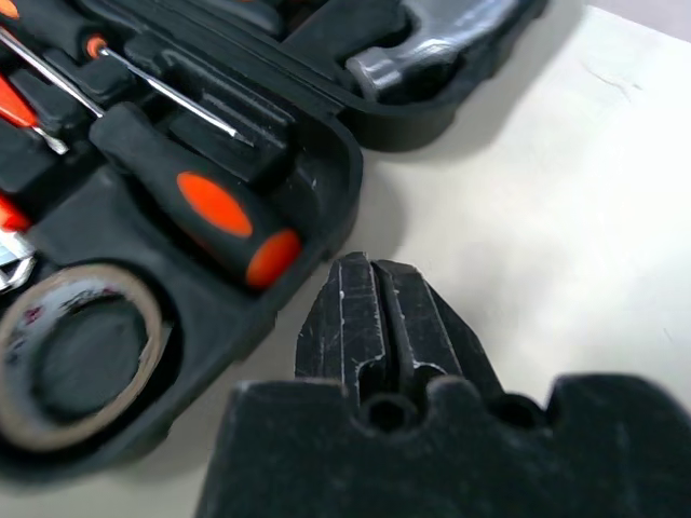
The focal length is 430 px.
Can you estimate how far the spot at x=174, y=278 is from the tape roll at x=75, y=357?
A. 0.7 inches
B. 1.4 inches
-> B
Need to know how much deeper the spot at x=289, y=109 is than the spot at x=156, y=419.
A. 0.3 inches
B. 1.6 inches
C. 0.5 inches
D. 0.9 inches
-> B
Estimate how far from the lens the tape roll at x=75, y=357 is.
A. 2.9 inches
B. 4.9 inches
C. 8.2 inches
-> B
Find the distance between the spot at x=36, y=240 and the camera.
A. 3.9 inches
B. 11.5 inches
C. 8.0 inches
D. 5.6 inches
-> D
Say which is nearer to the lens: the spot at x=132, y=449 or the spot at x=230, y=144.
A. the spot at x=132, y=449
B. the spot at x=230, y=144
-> A
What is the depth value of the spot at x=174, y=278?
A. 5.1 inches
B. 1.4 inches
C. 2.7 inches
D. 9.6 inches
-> A
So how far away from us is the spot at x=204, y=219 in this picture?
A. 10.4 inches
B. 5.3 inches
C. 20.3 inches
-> B
